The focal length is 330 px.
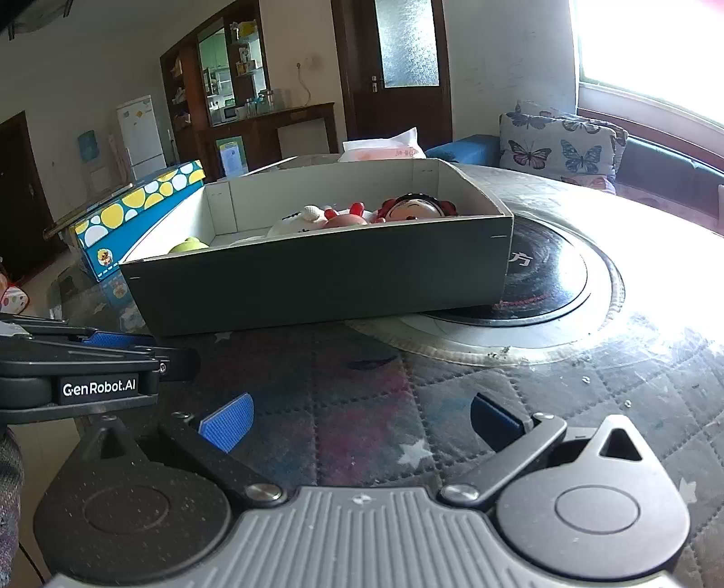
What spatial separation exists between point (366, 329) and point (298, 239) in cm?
7.7

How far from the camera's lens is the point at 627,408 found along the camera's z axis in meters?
0.144

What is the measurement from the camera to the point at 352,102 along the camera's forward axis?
7.244 feet

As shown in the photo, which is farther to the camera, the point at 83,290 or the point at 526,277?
the point at 83,290

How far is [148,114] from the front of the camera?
3002 mm

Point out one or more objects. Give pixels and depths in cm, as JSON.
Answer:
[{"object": "round black hotplate", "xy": [534, 281], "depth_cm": 26.1}]

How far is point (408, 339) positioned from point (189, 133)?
453.3 centimetres

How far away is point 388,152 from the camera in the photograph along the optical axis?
0.430 m

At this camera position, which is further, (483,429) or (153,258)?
(153,258)

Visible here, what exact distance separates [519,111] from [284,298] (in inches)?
70.55

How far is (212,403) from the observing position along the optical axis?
0.608ft

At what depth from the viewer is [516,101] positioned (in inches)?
58.87

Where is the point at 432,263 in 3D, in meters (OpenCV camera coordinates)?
(0.045, -0.031, 0.211)

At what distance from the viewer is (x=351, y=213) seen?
10.38 inches

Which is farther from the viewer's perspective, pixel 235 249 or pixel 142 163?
pixel 142 163

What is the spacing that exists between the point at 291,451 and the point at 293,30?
3.050 m

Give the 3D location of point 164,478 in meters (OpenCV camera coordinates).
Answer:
(-0.040, 0.034, 0.053)

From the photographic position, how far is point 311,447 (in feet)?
0.521
